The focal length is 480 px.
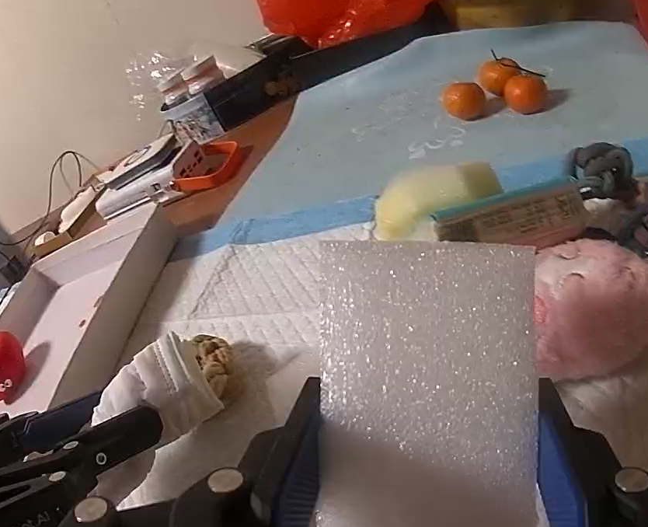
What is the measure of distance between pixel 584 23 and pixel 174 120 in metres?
0.548

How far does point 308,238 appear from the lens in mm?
341

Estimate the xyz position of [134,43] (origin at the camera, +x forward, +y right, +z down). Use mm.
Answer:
(893, -428, -455)

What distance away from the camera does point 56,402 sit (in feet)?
0.898

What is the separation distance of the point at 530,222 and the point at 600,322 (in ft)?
0.184

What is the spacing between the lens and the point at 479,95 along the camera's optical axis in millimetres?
352

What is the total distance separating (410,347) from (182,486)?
0.183 m

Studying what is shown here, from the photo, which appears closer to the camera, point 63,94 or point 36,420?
point 36,420

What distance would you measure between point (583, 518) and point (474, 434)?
3.9 cm

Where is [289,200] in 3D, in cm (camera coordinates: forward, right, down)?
(39.9, -3.0, -5.2)

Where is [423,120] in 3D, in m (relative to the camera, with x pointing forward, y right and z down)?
(0.401, 0.084, -0.126)

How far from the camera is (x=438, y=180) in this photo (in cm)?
21.4

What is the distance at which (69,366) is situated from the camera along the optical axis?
0.292 meters

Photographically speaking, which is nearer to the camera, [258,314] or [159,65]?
[258,314]

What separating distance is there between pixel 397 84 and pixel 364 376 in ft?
1.439

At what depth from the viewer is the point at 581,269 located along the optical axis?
0.153 m

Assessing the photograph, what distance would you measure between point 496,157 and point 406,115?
0.454ft

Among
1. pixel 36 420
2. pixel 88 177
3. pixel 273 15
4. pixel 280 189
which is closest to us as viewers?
pixel 36 420

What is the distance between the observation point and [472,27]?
1.479 ft

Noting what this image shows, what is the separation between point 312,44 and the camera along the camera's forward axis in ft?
1.981

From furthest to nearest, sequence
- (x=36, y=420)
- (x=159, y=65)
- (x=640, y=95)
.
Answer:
(x=159, y=65) → (x=640, y=95) → (x=36, y=420)

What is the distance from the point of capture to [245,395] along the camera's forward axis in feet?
0.835
